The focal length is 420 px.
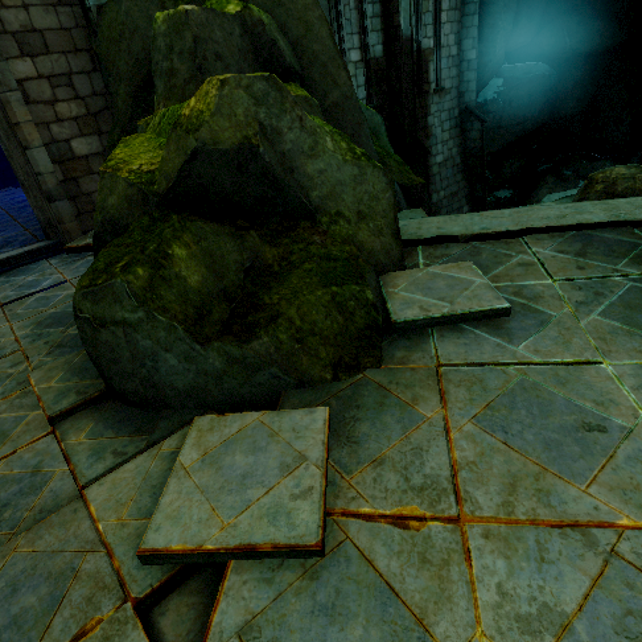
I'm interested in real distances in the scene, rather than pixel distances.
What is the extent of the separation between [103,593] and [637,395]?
344 cm

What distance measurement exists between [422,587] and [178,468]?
1.58m

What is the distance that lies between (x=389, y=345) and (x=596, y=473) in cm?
173

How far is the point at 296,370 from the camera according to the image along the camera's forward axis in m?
3.33

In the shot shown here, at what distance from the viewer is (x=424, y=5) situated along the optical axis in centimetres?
1281

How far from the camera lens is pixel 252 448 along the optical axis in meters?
2.78

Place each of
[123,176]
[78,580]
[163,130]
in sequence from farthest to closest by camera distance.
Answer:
[163,130] → [123,176] → [78,580]

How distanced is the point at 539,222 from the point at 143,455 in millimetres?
5064

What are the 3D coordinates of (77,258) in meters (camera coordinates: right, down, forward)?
(-4.42, -1.14, 7.57)

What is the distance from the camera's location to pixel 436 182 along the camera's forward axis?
610 inches

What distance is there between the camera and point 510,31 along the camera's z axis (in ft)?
49.9

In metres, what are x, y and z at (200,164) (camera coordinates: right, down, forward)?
(-1.14, -1.48, 3.93)

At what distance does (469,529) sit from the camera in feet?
7.22

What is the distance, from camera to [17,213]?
1109 cm

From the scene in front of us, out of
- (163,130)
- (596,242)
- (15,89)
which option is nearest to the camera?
(596,242)

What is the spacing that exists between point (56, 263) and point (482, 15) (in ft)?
53.0

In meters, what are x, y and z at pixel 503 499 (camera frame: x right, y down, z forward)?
(0.99, 0.97, 2.34)

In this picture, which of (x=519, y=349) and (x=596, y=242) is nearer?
(x=519, y=349)

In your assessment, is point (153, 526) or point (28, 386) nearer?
point (153, 526)

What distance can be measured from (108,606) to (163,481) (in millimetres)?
758

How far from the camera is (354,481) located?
8.34 feet

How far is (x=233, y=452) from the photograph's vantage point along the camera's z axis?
278 cm

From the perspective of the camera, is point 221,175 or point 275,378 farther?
point 221,175
